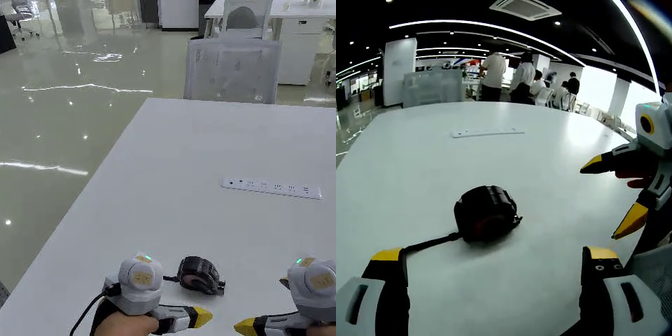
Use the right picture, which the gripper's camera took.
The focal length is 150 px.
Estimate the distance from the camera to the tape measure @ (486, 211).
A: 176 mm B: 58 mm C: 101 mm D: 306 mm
A
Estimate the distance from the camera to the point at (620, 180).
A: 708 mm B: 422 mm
B
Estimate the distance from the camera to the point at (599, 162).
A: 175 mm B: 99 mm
A
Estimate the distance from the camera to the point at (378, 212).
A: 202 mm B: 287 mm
A
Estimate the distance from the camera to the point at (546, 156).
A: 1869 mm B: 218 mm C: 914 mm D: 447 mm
D
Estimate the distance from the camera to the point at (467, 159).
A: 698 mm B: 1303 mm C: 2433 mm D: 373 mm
D
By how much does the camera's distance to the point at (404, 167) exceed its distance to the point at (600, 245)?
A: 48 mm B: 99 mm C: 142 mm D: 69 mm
B
